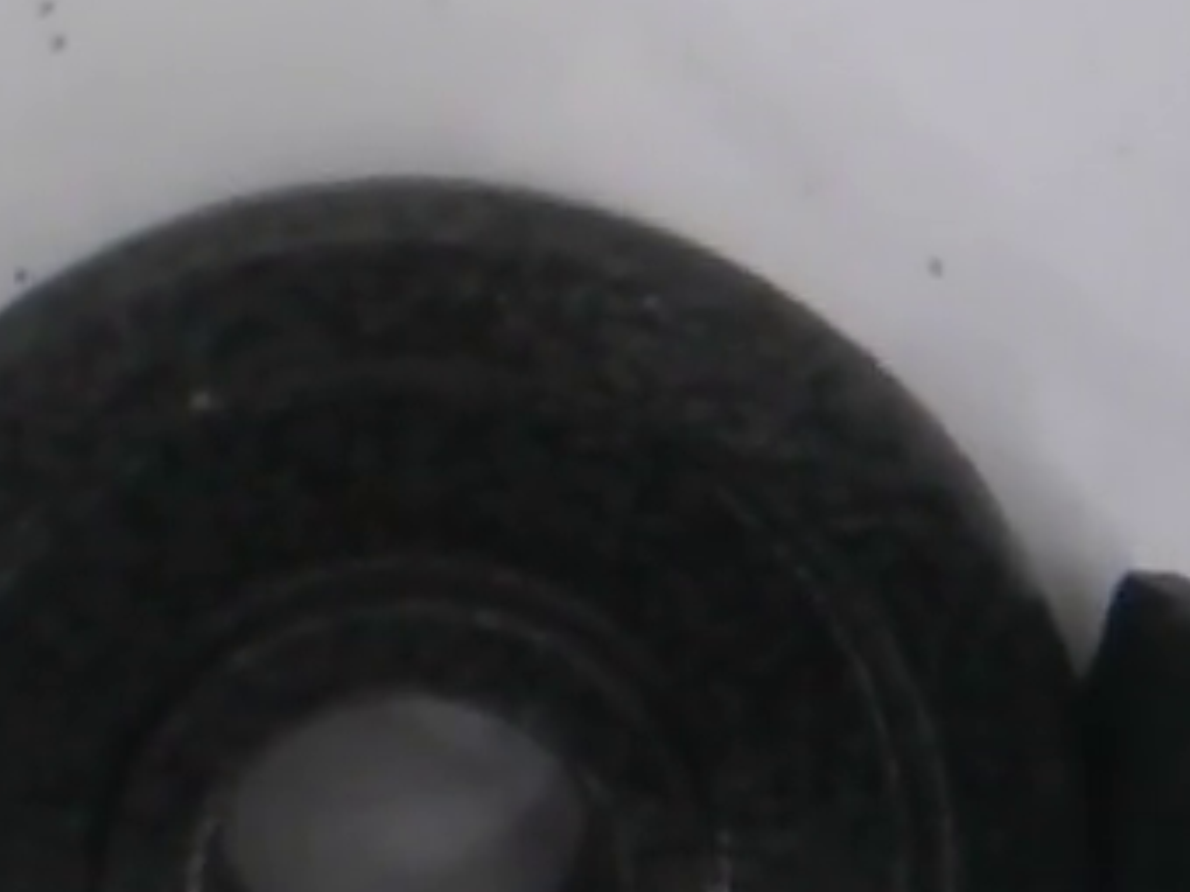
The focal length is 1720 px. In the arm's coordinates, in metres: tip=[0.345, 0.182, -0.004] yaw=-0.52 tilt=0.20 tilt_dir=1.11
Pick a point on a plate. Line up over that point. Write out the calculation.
Plate: at (400, 376)
Going straight down, the gripper lands at: (383, 691)
Offset right in the picture ≈ 0.001 m
Offset up in the picture ≈ 0.026 m
Picture right, in the arm's axes = (cos(yaw), sin(yaw)) = (cos(-0.52), sin(-0.52)) = (0.868, -0.497)
Picture up, in the arm's axes = (-sin(yaw), cos(yaw)) = (0.497, 0.868)
Move = offset right × picture right + offset up × picture up = 0.001 × (0.868, -0.497) + 0.026 × (0.497, 0.868) = (0.014, 0.022) m
Goal = tip + move = (0.345, 0.182) + (0.014, 0.022) = (0.359, 0.204) m
Length of the move = √(0.014² + 0.022²) = 0.026 m
Lined up before moving (within 0.02 m)? 0.026 ≥ 0.02, so no
